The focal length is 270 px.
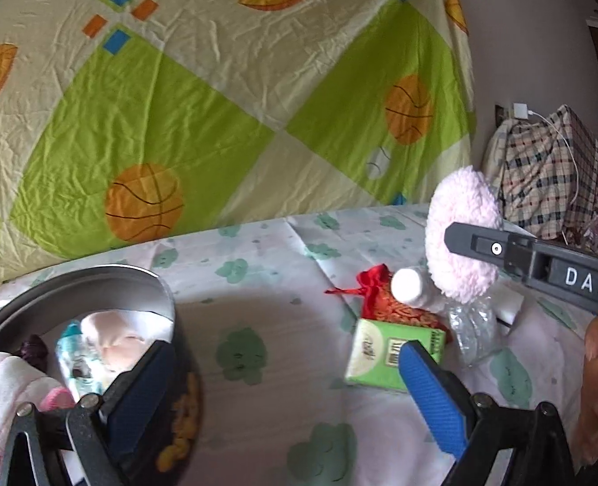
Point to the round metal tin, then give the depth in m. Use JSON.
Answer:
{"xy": [165, 290], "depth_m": 0.200}

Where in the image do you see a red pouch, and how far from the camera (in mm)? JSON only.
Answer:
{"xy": [387, 299], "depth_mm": 236}

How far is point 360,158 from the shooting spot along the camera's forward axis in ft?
1.71

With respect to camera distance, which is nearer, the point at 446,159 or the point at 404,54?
the point at 404,54

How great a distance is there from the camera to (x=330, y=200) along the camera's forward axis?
541 mm

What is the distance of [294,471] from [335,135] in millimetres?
508

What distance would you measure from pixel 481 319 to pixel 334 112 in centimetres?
42.0

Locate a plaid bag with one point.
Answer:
(551,171)

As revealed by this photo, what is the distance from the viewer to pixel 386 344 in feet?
0.57

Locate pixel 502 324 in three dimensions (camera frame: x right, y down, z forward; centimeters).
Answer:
(20.3, 7.5, 20.3)

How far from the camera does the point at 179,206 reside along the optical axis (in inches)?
17.07

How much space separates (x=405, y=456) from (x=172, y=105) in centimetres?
49.4

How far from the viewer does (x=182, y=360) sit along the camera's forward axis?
15.1 centimetres

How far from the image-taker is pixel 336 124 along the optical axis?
0.48 metres

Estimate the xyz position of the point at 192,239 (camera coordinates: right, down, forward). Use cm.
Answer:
(-18.5, -0.7, 44.8)

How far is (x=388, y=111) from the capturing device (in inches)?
19.36

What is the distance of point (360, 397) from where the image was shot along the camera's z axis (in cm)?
17.0

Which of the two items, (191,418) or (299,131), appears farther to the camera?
(299,131)

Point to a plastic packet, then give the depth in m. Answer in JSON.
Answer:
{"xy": [72, 357], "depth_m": 0.129}

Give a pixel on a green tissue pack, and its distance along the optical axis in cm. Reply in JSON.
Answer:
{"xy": [387, 353], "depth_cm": 17.0}

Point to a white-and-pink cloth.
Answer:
[10,388]

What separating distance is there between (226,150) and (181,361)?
0.36 m

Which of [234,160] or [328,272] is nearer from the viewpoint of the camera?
[328,272]
